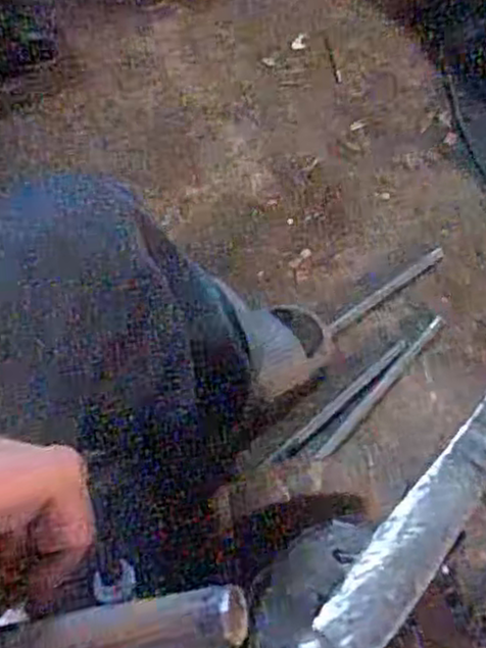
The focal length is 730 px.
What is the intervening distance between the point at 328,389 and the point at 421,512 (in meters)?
0.415

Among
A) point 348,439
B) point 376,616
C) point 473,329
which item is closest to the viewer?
point 376,616

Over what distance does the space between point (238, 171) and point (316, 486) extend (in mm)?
574

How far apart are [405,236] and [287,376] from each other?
0.311 meters

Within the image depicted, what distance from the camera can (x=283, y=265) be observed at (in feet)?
3.529

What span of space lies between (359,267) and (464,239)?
0.164 meters

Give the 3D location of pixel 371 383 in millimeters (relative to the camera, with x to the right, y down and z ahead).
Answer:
(165, 73, 926)

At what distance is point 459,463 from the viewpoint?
527 mm

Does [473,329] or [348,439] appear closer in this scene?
[348,439]

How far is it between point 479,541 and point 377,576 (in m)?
0.413

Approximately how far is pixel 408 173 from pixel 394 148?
0.074 metres

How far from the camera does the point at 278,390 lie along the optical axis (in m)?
0.917

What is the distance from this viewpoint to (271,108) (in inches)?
48.20

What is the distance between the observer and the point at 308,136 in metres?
1.194

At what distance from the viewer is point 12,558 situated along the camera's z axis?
8.70 inches

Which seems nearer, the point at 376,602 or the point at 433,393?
the point at 376,602

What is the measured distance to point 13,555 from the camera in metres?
0.221

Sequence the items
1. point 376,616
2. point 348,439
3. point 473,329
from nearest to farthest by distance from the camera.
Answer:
point 376,616 → point 348,439 → point 473,329

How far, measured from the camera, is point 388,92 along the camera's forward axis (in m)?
1.195

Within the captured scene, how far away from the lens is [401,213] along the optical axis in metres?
1.096

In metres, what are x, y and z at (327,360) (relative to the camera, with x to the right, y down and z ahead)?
(0.113, 0.046, 0.955)

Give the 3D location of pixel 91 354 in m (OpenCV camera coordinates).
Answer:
(-0.154, 0.029, 0.774)
